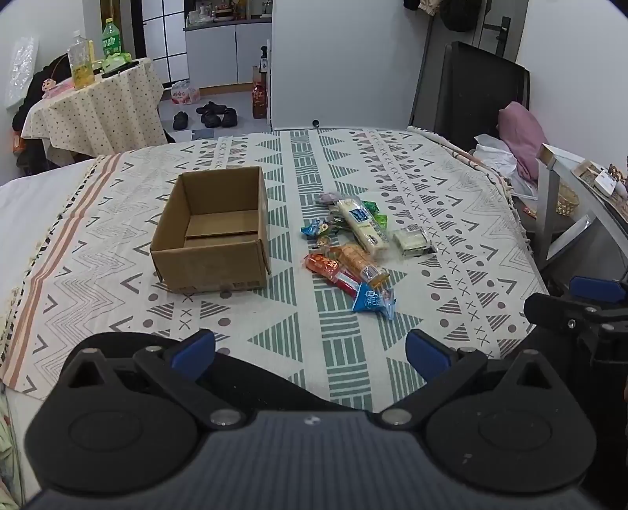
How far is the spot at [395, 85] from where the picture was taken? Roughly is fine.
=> 157 centimeters
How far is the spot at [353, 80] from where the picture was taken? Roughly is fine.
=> 154 centimeters
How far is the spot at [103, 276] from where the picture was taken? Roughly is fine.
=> 43 centimeters
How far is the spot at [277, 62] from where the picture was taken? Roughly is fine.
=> 143 centimeters
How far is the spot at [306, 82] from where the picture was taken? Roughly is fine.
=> 155 centimeters
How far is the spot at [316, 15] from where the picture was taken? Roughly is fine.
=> 121 centimeters
